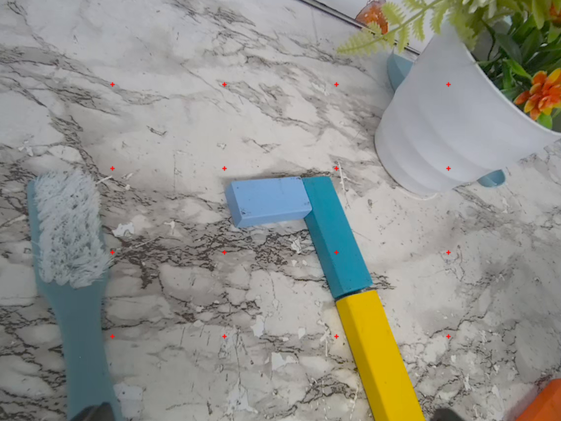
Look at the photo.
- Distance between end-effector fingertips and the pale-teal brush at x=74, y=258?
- 13.5 centimeters
